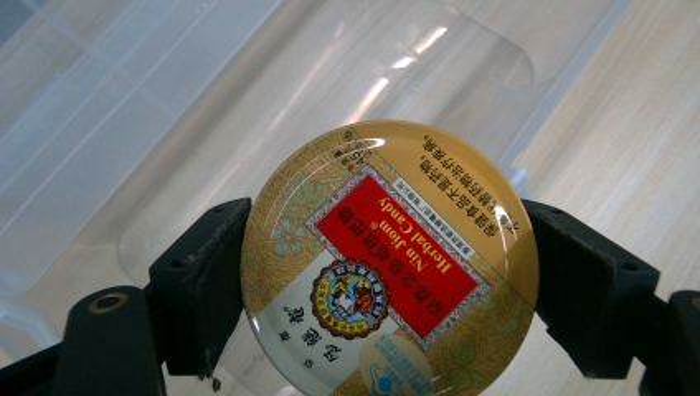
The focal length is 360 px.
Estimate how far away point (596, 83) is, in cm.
25.4
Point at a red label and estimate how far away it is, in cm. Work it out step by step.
Location: (372, 231)
Edges: (340, 200), (451, 311)
Size in pixels = sqrt((451 - 340)**2 + (311 - 200)**2) = 157 px
True size ~ 3.4 cm
Distance from the camera = focal length * true size / size in pixels = 360 * 3.4 / 157 = 7.8 cm
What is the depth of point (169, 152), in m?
0.269
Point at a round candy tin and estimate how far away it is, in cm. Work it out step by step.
Location: (390, 274)
Edges: (243, 259), (535, 256)
Size in pixels = sqrt((535 - 243)**2 + (259 - 256)**2) = 292 px
True size ~ 6.6 cm
Distance from the camera = focal length * true size / size in pixels = 360 * 6.6 / 292 = 8.1 cm
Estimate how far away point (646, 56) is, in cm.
25.5
